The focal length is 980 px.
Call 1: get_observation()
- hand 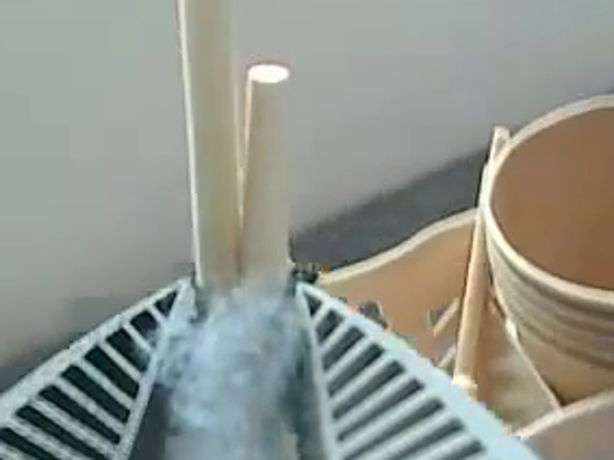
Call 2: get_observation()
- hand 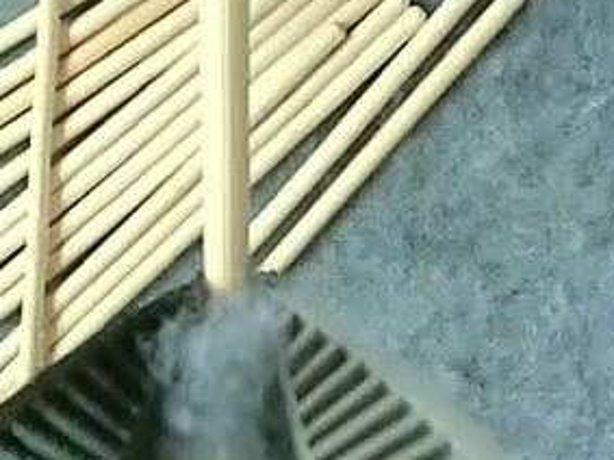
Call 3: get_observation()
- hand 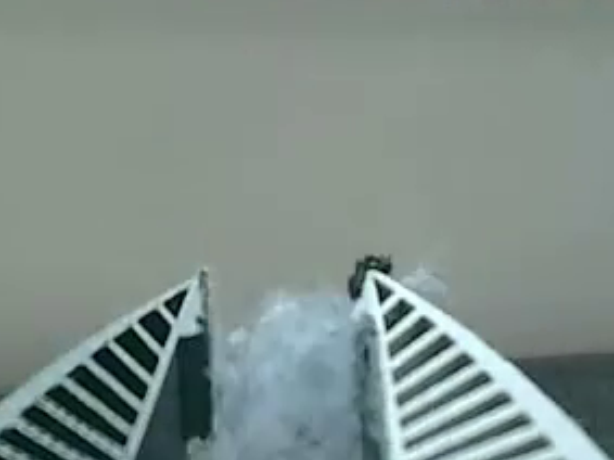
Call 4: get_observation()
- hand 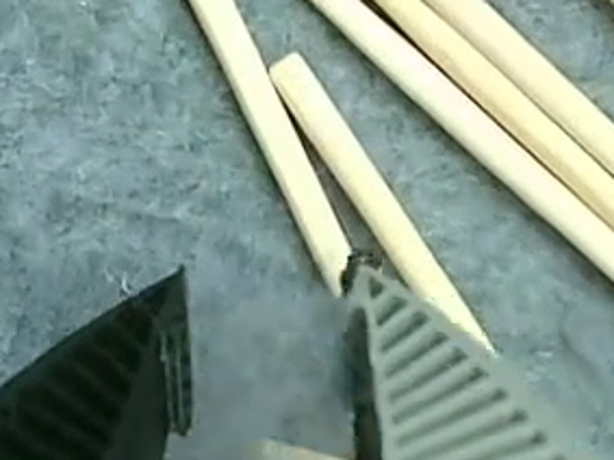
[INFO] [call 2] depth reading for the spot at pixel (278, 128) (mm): 247
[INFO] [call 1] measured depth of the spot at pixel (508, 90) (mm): 575
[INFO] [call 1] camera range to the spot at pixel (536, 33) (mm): 560
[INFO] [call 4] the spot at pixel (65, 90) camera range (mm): 144
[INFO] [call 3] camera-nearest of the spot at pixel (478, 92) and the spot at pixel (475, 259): spot at pixel (478, 92)
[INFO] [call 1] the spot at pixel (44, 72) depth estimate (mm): 446
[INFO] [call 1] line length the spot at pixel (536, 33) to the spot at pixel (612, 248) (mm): 290
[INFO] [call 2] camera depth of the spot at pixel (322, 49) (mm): 238
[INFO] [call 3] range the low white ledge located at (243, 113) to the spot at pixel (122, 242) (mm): 85
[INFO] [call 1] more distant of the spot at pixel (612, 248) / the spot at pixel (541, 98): spot at pixel (541, 98)
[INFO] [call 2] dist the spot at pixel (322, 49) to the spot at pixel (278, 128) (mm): 24
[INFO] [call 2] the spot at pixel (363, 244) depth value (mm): 256
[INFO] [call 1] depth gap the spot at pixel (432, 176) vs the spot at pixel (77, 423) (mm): 480
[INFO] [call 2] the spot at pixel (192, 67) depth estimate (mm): 248
